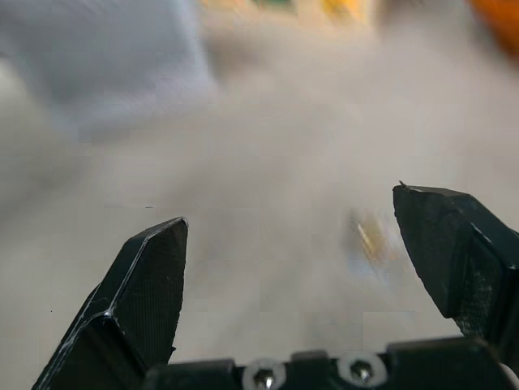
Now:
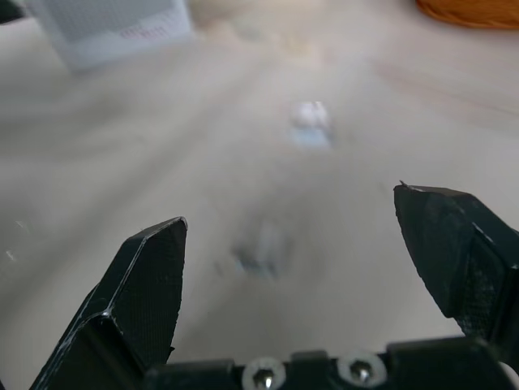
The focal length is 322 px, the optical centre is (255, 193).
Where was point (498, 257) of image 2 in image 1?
on the gripper
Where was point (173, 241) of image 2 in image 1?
on the gripper
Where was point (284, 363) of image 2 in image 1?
on the gripper
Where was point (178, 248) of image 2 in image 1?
on the gripper
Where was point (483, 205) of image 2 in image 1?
on the gripper
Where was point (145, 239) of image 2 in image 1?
on the gripper
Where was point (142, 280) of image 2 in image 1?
on the gripper
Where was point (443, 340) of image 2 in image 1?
on the gripper
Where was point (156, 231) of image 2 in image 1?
on the gripper
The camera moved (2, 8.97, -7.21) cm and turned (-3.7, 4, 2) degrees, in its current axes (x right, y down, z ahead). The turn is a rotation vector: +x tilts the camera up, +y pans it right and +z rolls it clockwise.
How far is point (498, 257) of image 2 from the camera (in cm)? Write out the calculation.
Match in image 1: it moves with the camera, so can't triangulate
Depth by eye ≈ 5.8 cm
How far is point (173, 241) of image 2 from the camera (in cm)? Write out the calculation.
Match in image 1: it moves with the camera, so can't triangulate
Depth by eye ≈ 9.2 cm
